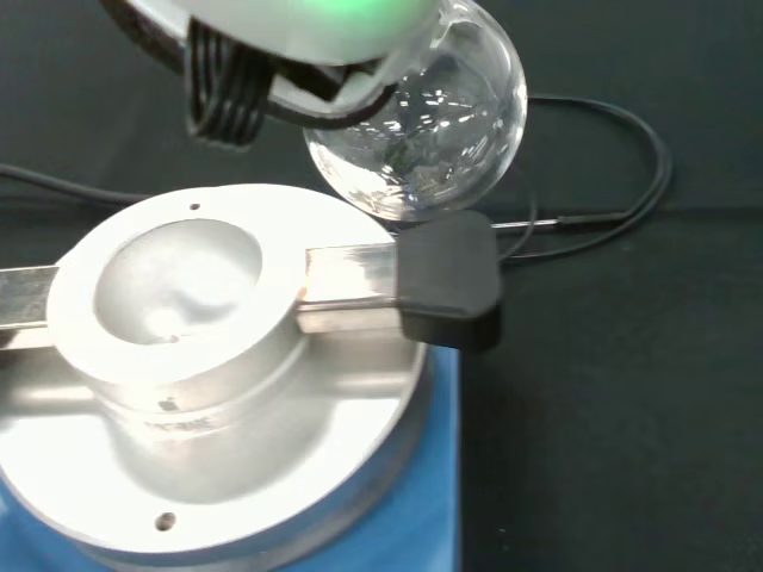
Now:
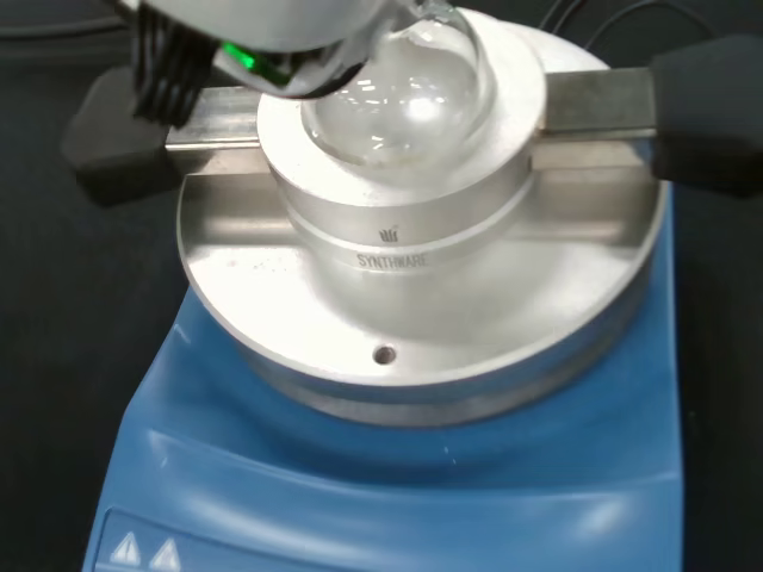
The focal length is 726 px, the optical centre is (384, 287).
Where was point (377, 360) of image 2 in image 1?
[158, 527]
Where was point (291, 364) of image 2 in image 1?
[79, 535]
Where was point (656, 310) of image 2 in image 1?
[439, 443]
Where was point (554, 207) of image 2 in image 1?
[332, 362]
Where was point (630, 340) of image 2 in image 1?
[415, 474]
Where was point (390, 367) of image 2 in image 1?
[169, 534]
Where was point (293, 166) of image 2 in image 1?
[78, 347]
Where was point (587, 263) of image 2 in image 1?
[356, 414]
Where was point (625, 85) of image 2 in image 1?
[375, 258]
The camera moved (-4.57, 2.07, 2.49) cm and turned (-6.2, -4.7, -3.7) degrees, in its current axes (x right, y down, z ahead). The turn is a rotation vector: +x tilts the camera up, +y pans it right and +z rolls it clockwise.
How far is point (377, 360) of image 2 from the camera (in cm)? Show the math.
Same point in image 1: (158, 527)
Lens distortion: small
With the camera's turn undone = (158, 527) rotated by (6.2, 4.7, 3.7) degrees = (215, 426)
Disparity in x = 215 - 377 = -162 px
Pixels from centre = 215 - 384 = -169 px
Depth = (focal length * move right - pixels from centre * move ahead) / disparity = (726 * (-4.57) - (-169) * 2.49) / (-162) = (-3317.82 - (-420.81)) / (-162) = -2897.01 / (-162) = 17.9 cm
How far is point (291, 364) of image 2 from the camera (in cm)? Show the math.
Same point in image 1: (79, 535)
Lens distortion: small
With the camera's turn undone = (79, 535) rotated by (6.2, 4.7, 3.7) degrees = (142, 427)
Disparity in x = 142 - 291 = -149 px
Pixels from centre = 142 - 384 = -242 px
Depth = (focal length * move right - pixels from centre * move ahead) / disparity = (726 * (-4.57) - (-242) * 2.49) / (-149) = (-3317.82 - (-602.58)) / (-149) = -2715.24 / (-149) = 18.2 cm
